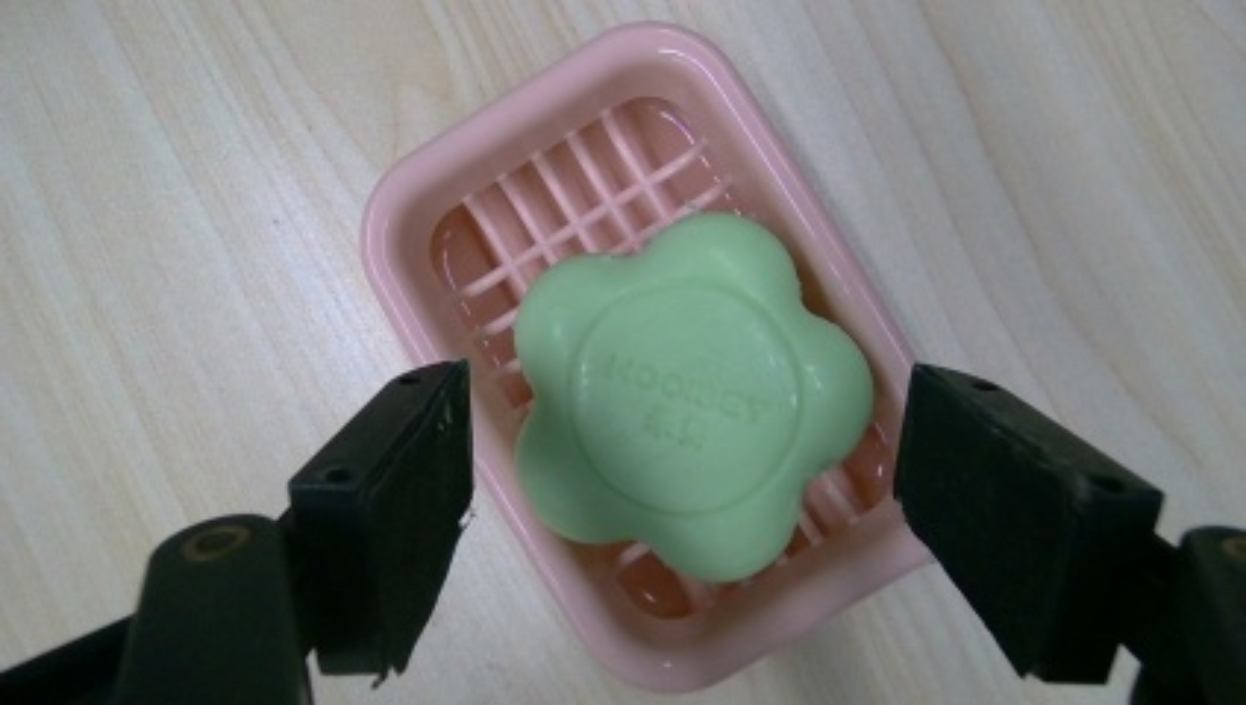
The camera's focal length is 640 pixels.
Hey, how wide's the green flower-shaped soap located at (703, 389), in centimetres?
5.6 centimetres.
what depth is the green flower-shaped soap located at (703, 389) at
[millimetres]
103 millimetres.
